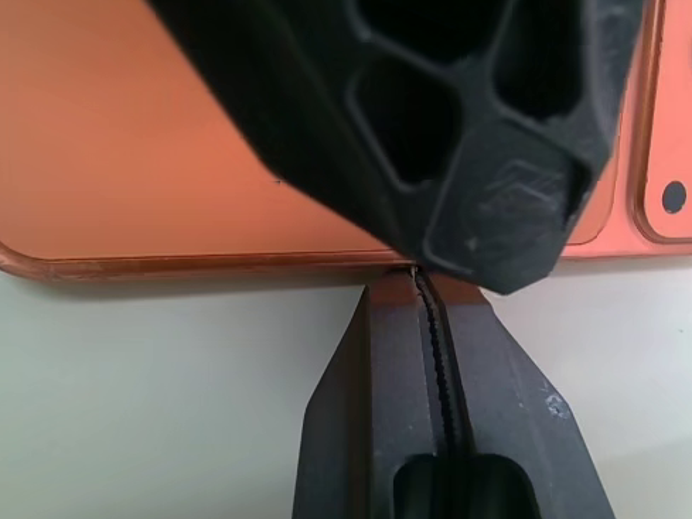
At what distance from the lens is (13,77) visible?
68 millimetres

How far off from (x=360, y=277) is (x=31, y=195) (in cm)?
4.9

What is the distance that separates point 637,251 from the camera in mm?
116

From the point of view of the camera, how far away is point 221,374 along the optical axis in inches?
3.71

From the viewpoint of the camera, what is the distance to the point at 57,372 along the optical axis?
87 mm

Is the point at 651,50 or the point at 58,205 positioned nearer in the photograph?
the point at 58,205

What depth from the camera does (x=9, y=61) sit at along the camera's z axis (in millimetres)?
67

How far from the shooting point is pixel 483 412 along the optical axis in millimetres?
61

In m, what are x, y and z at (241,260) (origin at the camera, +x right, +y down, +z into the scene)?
(-0.015, 0.000, 0.081)

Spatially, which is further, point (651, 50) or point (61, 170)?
point (651, 50)

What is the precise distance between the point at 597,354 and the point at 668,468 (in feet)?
0.102

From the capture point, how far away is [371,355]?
0.068m

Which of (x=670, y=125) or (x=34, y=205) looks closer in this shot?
(x=34, y=205)

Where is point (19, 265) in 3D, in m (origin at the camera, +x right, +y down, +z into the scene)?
(-0.043, 0.001, 0.074)

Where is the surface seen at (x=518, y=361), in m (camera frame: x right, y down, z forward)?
(0.021, 0.013, 0.068)

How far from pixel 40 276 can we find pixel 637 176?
0.108 metres

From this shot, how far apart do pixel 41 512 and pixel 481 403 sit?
0.068 m

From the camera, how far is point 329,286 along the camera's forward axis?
0.095m

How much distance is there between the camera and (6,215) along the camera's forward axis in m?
0.072

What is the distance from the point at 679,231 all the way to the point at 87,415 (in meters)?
0.118

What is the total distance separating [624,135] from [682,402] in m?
0.068
